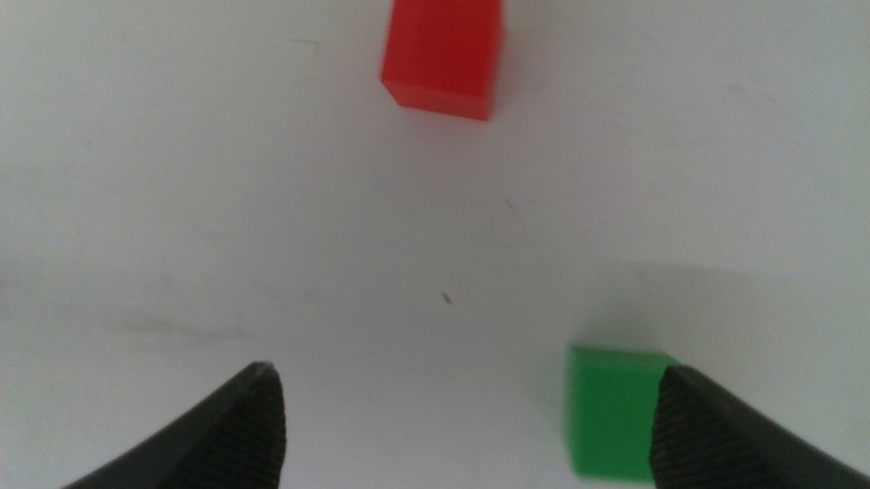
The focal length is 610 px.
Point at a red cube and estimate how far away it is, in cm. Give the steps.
Pixel: (439, 69)
Edges: (387, 43), (497, 61)
Apparent span = √((497 - 387)² + (61 - 43)²) = 111 px
Real span ≈ 4.8 cm
Distance = focal length · real span / apparent span = 610 · 4.8 / 111 = 26.4 cm
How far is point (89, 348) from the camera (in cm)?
35.2
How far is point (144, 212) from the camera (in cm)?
34.5
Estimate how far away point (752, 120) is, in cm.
31.1
